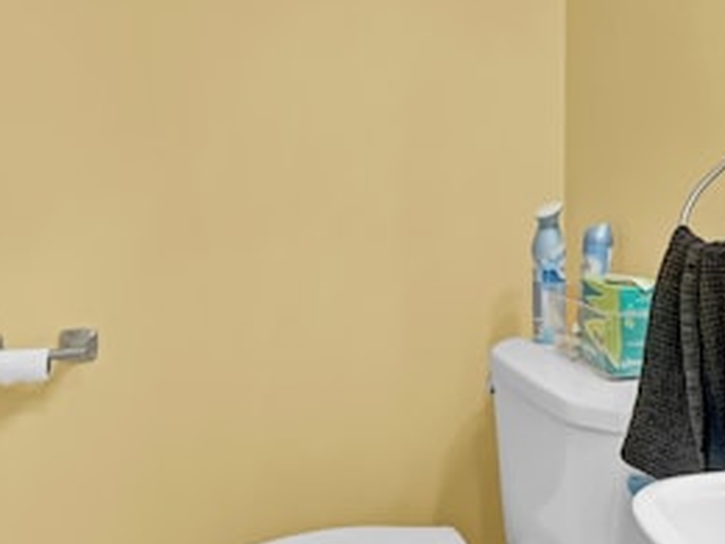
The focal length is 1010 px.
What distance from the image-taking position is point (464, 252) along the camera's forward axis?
1893mm

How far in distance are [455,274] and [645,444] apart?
0.76 meters

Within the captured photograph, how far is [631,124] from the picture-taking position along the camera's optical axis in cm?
164

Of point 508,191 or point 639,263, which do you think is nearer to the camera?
point 639,263

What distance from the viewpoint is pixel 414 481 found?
75.8 inches

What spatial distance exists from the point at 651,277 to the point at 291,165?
0.66 meters

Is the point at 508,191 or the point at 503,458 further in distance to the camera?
the point at 508,191

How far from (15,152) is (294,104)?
476mm

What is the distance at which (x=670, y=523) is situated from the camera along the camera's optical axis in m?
0.92

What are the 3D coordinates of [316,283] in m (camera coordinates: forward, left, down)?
(1.84, 0.08, 0.02)

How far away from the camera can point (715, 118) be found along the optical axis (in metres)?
1.39

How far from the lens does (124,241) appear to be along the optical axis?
70.0 inches

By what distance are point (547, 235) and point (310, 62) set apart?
0.53 m

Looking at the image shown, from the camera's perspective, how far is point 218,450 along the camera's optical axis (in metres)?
1.84

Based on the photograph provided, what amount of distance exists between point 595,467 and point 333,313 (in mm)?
640

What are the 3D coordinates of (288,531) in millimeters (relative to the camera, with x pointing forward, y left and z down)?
(1881, 130, 468)

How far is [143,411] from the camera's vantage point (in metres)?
1.81

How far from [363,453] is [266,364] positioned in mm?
251

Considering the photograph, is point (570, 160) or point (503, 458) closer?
point (503, 458)

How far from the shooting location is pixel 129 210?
1.77 meters

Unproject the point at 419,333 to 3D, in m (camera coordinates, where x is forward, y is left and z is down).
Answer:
(1.89, -0.11, 0.11)
